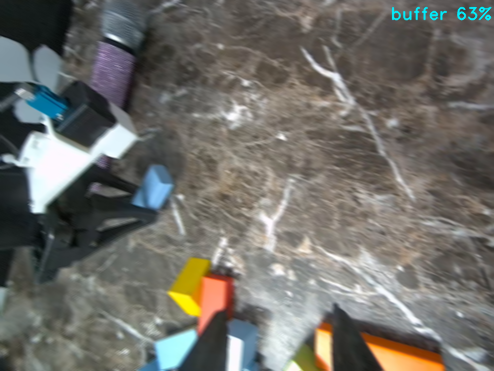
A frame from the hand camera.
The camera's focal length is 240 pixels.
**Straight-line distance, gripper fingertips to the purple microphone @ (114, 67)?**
Right now, the purple microphone @ (114, 67) is 358 mm from the gripper tips.

